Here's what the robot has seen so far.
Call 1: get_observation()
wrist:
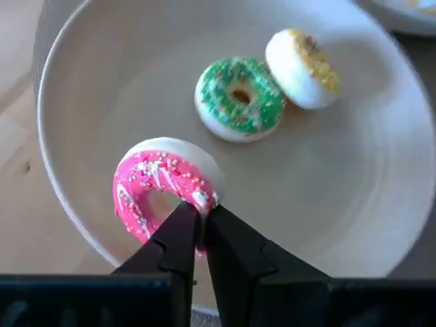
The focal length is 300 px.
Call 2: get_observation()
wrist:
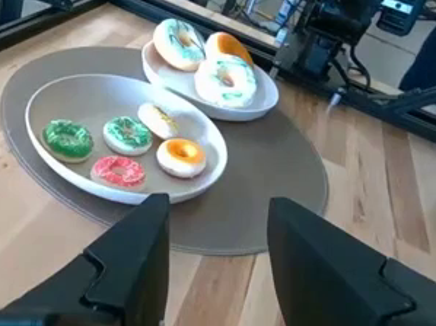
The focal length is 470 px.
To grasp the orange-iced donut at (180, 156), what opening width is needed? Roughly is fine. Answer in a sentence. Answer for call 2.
The true width of the orange-iced donut at (180, 156) is 5 cm.
